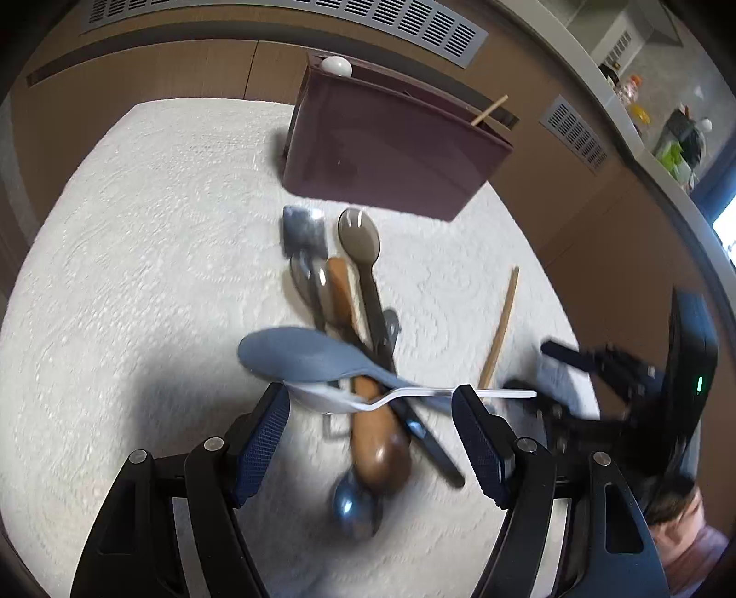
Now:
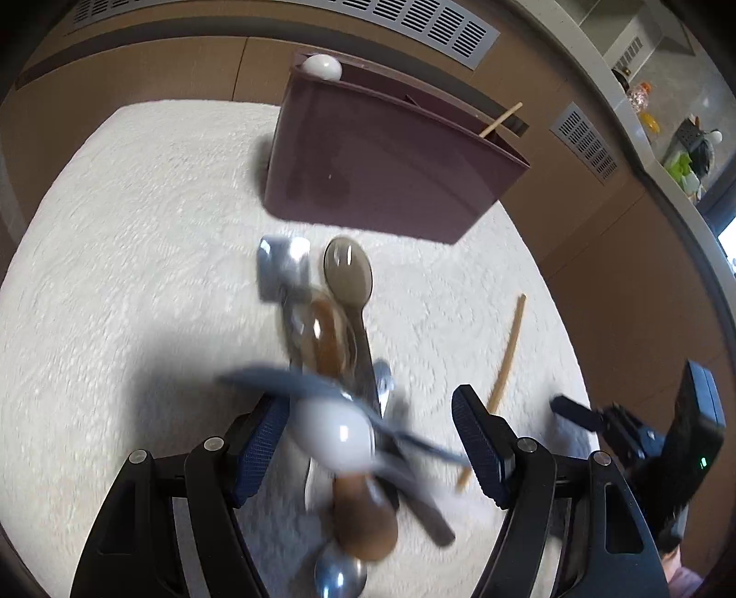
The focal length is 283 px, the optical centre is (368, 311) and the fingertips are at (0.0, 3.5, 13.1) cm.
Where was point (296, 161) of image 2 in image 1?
[312, 147]
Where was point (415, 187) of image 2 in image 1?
[414, 168]
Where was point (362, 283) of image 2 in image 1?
[371, 245]
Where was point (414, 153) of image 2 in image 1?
[412, 138]
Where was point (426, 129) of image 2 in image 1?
[421, 118]
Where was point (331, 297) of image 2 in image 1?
[345, 254]
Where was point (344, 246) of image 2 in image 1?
[355, 213]
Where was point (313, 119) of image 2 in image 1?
[328, 110]
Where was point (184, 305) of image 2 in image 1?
[216, 260]
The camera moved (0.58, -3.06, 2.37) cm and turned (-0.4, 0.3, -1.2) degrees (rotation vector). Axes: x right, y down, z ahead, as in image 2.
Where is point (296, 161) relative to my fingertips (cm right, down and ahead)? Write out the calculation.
Match in image 1: (312, 147)
Lens distortion: too large to triangulate
Depth: about 14.5 cm
Right of the camera: about -4.2 cm
Down from the camera: about -8.7 cm
Offset = (right, down, depth) - fingertips = (-4.2, -8.7, 14.5) - (0.0, 3.5, 13.1) = (-4.2, -12.2, 1.4) cm
If I closed now, would that point be between the fingertips? no
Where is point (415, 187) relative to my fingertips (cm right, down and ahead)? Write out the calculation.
Match in image 1: (414, 168)
Lens distortion: too large to triangulate
Depth: about 17.9 cm
Right of the camera: about 3.2 cm
Down from the camera: about -8.5 cm
Offset = (right, down, depth) - fingertips = (3.2, -8.5, 17.9) - (0.0, 3.5, 13.1) = (3.2, -12.0, 4.8) cm
If I closed now, would that point be between the fingertips? no
